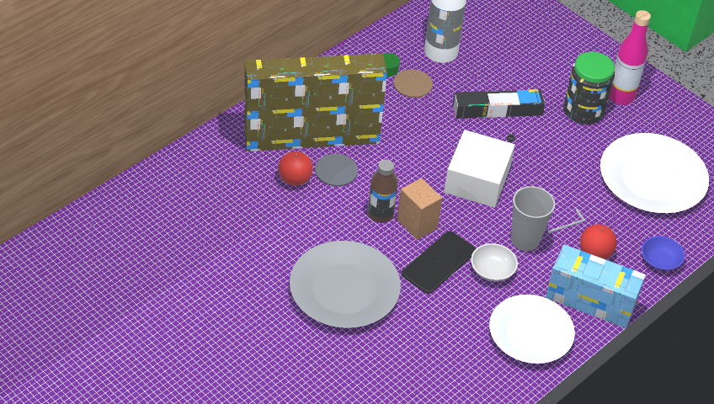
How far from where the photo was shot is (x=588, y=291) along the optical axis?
9.158ft

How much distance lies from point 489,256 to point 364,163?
34.1 cm

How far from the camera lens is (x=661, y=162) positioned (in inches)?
122.54

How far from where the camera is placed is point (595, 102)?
10.247 ft

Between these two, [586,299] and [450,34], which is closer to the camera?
[586,299]

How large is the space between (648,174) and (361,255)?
65.1 centimetres

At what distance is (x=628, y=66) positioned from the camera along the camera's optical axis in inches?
123.71

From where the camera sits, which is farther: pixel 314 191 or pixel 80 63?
pixel 314 191

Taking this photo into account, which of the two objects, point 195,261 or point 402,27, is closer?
point 195,261

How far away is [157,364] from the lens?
106.18 inches

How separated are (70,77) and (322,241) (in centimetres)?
58.5

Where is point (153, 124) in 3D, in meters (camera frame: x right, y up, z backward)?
(-0.408, 0.156, -2.982)

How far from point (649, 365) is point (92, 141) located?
45.21 inches

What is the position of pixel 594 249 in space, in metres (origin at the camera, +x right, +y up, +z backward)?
(0.462, -0.092, -2.885)

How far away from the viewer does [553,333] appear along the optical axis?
9.172 ft

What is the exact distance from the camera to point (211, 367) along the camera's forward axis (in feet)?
8.861

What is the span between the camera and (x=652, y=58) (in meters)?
4.620
